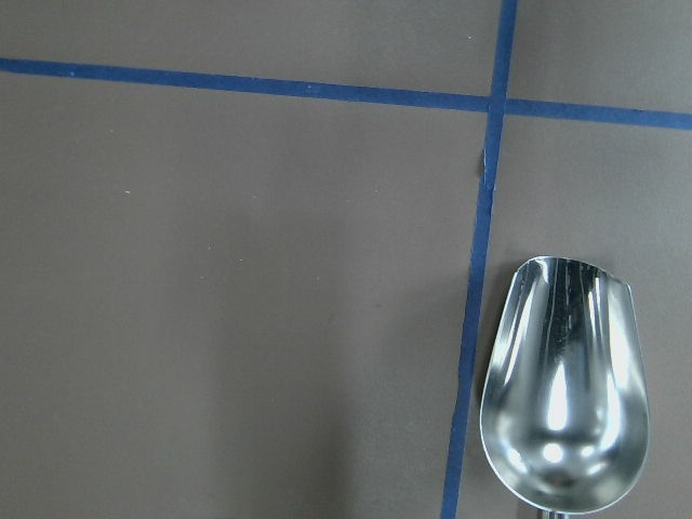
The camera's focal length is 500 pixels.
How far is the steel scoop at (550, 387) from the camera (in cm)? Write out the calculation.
Physical size ≈ 9.7 cm
Opposite edges: (484, 387), (644, 387)
Size in the image = 644 − 484 = 160 px
Depth = focal length × physical size / size in the image = 500 × 9.7 / 160 = 30.3 cm
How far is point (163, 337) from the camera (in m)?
0.344
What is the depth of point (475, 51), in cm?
32.3
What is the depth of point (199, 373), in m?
0.343
